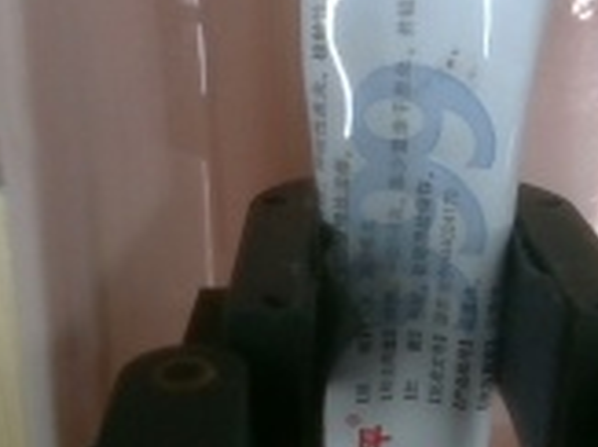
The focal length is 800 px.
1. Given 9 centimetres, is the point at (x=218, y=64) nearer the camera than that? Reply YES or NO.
NO
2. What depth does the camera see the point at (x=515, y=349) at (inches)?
Approx. 3.5 inches
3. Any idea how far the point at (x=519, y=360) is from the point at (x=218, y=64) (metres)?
Approx. 0.115 metres
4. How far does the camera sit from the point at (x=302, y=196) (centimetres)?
Approx. 9.8 centimetres
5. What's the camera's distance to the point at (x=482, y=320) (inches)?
Approx. 3.5 inches
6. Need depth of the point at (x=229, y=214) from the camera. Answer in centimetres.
Approx. 18.9 centimetres
